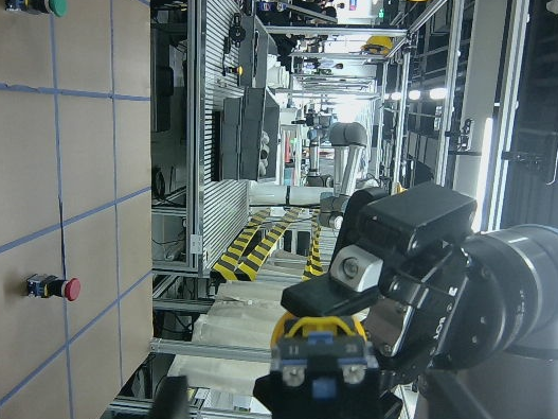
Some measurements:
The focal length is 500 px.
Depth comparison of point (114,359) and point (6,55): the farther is point (114,359).
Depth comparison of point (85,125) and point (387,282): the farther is point (85,125).
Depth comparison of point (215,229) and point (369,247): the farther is point (215,229).
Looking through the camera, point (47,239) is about 0.846 metres away.
